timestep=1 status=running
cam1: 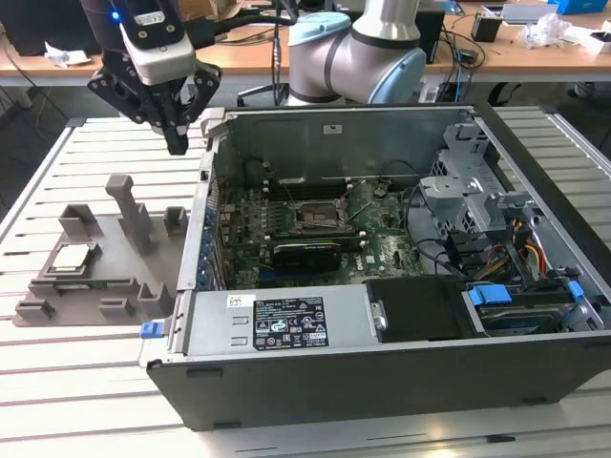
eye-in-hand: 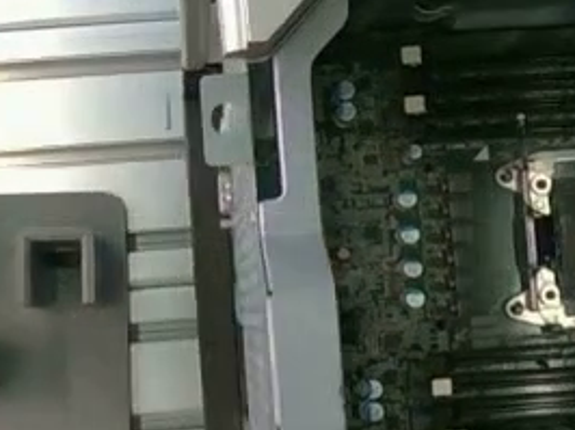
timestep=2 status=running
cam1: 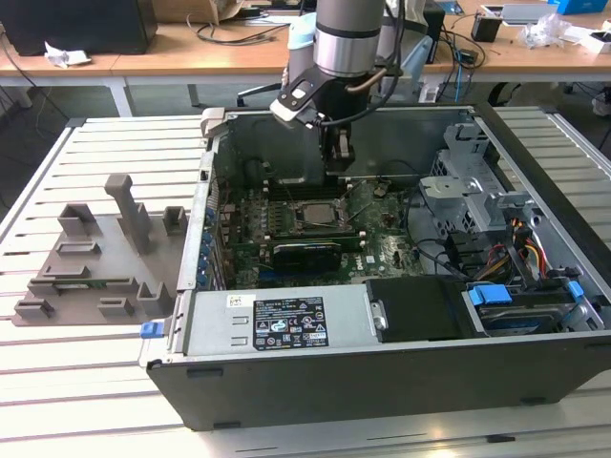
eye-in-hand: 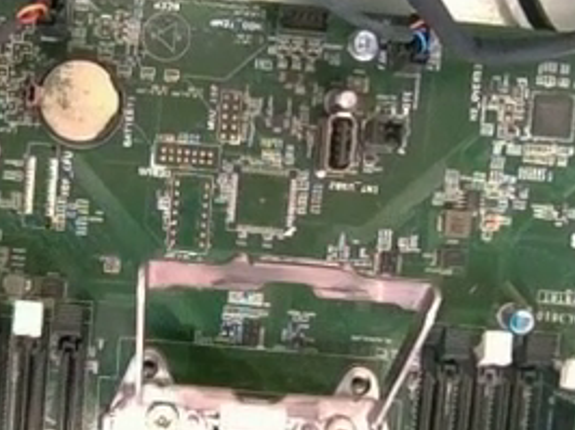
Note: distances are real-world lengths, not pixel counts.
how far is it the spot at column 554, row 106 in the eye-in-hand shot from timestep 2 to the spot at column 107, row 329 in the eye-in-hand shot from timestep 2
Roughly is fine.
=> A straight line from the spot at column 554, row 106 in the eye-in-hand shot from timestep 2 to the spot at column 107, row 329 in the eye-in-hand shot from timestep 2 would be 13 cm long.
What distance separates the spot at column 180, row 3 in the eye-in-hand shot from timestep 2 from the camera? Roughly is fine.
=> The range from the camera to the spot at column 180, row 3 in the eye-in-hand shot from timestep 2 is 22 cm.
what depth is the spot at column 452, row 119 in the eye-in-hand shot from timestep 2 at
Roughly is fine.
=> From the lens, the spot at column 452, row 119 in the eye-in-hand shot from timestep 2 is about 23 cm away.
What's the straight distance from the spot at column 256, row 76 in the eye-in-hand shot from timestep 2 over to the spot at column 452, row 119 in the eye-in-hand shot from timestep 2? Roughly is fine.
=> The real-world distance between the spot at column 256, row 76 in the eye-in-hand shot from timestep 2 and the spot at column 452, row 119 in the eye-in-hand shot from timestep 2 is approximately 5 cm.
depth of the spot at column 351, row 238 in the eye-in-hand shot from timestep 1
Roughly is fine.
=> The camera is separated from the spot at column 351, row 238 in the eye-in-hand shot from timestep 1 by 36 cm.
